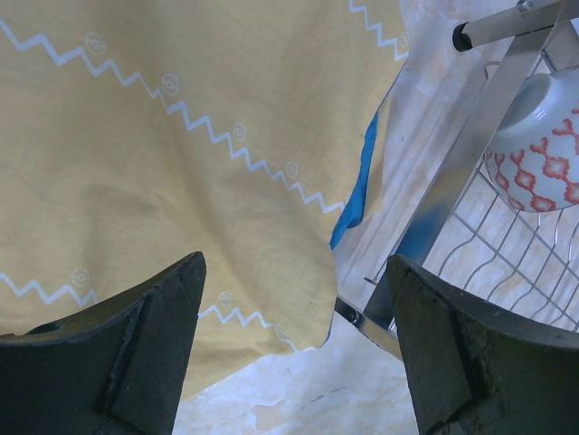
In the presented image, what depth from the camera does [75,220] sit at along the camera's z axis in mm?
203

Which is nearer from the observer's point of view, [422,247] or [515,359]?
[515,359]

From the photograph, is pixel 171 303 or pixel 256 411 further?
pixel 256 411

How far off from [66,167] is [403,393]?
37.0cm

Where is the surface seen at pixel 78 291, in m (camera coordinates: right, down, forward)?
(-0.129, 0.044, 0.209)

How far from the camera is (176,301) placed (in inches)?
4.56

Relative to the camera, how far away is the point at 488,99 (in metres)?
0.268

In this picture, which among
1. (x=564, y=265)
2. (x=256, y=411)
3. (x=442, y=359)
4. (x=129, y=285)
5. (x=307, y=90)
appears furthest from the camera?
(x=564, y=265)

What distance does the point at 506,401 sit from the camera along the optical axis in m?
0.065

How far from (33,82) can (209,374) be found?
0.211 meters

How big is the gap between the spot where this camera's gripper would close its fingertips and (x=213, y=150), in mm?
97

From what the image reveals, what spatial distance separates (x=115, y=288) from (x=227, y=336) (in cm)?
9.1

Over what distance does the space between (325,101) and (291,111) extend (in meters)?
0.024

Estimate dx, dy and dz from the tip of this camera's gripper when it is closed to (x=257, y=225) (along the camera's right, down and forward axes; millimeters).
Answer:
(-24, -15, 73)

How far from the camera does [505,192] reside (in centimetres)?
27.0

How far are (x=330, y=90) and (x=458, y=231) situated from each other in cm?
21.0

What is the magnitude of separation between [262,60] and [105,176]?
126 mm

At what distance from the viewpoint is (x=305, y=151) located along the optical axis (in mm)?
256

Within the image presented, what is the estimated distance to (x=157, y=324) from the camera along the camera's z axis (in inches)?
3.93

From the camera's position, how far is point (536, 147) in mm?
232

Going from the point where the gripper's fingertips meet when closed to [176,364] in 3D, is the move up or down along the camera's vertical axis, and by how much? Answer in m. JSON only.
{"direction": "down", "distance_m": 0.029}

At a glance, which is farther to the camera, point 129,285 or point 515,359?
point 129,285

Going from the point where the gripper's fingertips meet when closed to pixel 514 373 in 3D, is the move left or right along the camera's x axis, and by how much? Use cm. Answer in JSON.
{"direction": "right", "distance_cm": 3.8}

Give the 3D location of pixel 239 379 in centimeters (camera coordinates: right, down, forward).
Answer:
(-4.5, 13.1, 28.7)

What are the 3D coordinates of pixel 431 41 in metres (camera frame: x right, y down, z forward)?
(0.120, -0.154, 0.306)

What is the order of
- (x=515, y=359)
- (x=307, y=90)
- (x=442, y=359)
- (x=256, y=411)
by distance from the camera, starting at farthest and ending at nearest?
(x=256, y=411) → (x=307, y=90) → (x=442, y=359) → (x=515, y=359)

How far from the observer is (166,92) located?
198 millimetres
